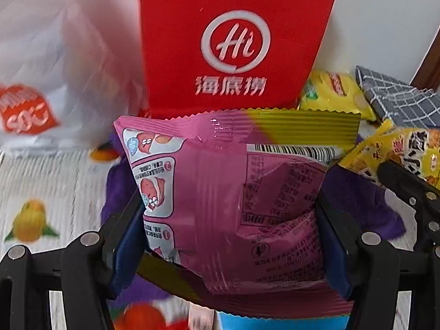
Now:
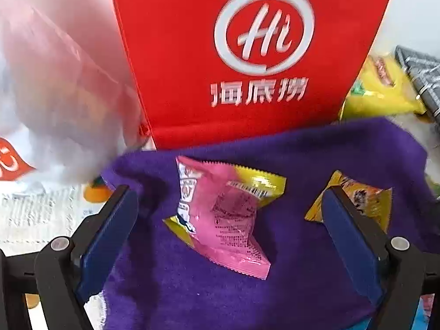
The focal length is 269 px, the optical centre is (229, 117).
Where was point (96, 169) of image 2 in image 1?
[104, 134]
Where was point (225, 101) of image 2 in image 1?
[205, 90]
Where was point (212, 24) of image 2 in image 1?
[201, 34]
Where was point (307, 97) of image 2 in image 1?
[265, 93]
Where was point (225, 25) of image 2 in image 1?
[209, 35]
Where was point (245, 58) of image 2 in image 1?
[221, 59]
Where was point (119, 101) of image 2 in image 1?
[128, 86]
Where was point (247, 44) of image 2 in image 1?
[223, 49]
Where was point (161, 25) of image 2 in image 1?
[168, 31]
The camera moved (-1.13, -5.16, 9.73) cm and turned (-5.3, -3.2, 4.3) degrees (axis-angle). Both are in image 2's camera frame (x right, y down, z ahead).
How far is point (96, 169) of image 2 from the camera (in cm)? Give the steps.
Match in image 1: (104, 134)
Lens distortion: too large to triangulate
Depth by eye: about 25.7 cm
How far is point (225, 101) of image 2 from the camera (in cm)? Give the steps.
Match in image 1: (205, 90)
Lens distortion: small
Corrected for the turn = (205, 90) rotated by (5.3, 3.2, -4.3) degrees = (217, 66)
Shift in y = 66 - 101 = -35 px
Pixels from centre = 66 - 117 = -51 px
Depth = (focal length * move down - pixels from centre * move ahead) / shift = (269 * (-5.16) - (-51) * 9.73) / (-35) = (-1388.04 - (-496.23)) / (-35) = -891.81 / (-35) = 25.5 cm
